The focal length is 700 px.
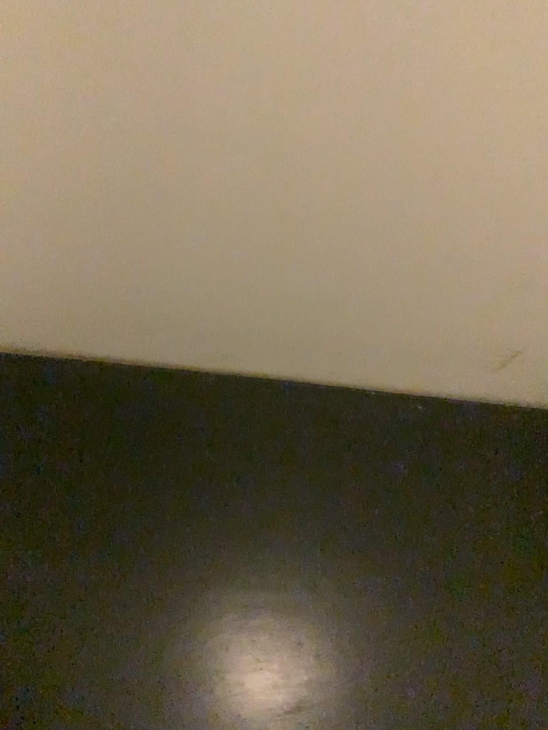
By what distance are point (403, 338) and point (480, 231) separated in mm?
287

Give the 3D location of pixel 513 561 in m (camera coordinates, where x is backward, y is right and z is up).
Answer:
(-1.31, 0.44, -0.36)

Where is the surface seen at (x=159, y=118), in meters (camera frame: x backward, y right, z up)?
(-0.85, -0.14, 0.30)

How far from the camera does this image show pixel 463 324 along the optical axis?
4.08 feet

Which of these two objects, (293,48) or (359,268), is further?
(359,268)

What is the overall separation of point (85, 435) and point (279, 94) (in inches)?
26.7

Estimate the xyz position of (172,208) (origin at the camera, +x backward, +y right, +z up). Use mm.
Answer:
(-975, -140, 217)

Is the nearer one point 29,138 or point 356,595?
point 29,138

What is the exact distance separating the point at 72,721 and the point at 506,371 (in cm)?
97

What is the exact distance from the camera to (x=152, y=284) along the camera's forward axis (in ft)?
3.67

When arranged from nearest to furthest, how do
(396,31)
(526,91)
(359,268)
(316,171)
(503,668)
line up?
(396,31) < (526,91) < (316,171) < (359,268) < (503,668)

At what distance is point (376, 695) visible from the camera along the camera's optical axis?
1116 millimetres

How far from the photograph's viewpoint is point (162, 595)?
1111 mm

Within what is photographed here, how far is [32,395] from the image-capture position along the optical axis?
123 centimetres

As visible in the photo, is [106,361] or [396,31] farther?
[106,361]

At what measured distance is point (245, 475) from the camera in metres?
1.26

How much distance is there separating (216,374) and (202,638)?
479 millimetres

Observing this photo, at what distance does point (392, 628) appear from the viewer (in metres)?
1.18

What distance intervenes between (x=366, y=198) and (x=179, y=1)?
36 cm

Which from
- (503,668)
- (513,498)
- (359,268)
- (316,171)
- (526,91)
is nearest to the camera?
(526,91)

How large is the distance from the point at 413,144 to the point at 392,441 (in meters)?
0.65

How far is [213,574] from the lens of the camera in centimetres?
115

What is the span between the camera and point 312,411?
1366mm
